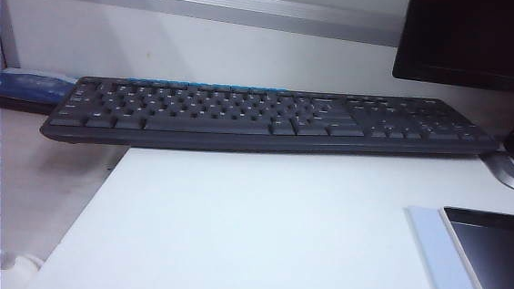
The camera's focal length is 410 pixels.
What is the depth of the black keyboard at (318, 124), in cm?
40.8
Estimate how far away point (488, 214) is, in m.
0.343
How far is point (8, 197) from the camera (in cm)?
36.3
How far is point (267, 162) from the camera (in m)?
0.381
